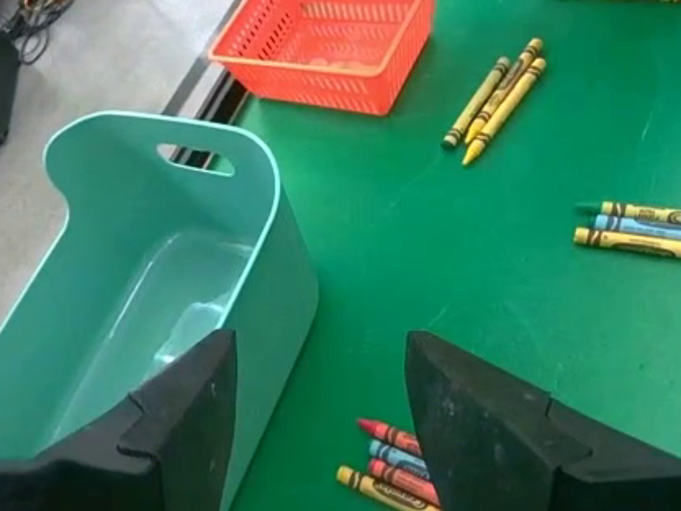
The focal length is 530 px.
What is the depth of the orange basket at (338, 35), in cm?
42.4
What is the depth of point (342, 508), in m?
0.28
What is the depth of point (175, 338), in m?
0.37
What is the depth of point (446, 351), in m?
0.09
